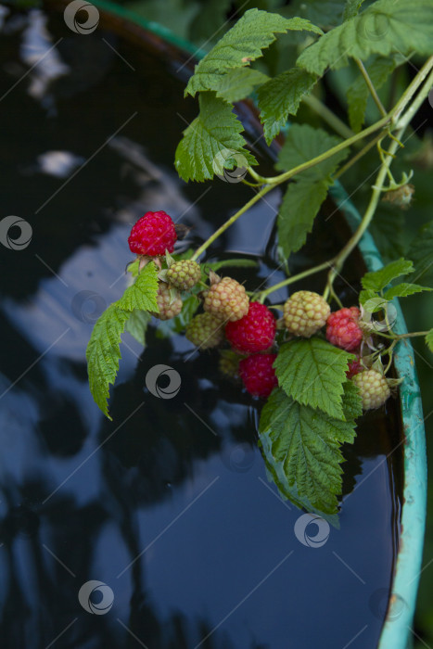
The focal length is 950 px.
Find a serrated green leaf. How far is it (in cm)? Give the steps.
Location: (242, 46)
Opposite edges: (184, 91), (299, 18)
Size in the image = √((299 − 184)² + (91 − 18)²) = 136 px
Physical size ≈ 4.7 cm
Depth = focal length × physical size ÷ size in the image = 950 × 4.7 ÷ 136 = 32.8 cm
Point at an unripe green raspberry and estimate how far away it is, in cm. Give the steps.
Location: (305, 313)
Opposite edges: (288, 330), (322, 297)
Size in the image = √((322 − 288)² + (330 − 297)²) = 47 px
Physical size ≈ 1.7 cm
Depth = focal length × physical size ÷ size in the image = 950 × 1.7 ÷ 47 = 34.4 cm
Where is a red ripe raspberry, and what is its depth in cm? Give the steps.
Location: (252, 329)
Opposite edges: (233, 345), (273, 314)
Size in the image = √((273 − 233)² + (345 − 314)²) = 51 px
Physical size ≈ 1.8 cm
Depth = focal length × physical size ÷ size in the image = 950 × 1.8 ÷ 51 = 33.5 cm
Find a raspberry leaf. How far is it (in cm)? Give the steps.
Location: (113, 333)
Opposite edges: (93, 396), (152, 262)
Size in the image = √((152 − 93)² + (396 − 262)²) = 146 px
Physical size ≈ 4.9 cm
Depth = focal length × physical size ÷ size in the image = 950 × 4.9 ÷ 146 = 31.9 cm
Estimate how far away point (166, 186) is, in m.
0.399
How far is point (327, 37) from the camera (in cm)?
31.5
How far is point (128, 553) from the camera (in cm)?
31.6
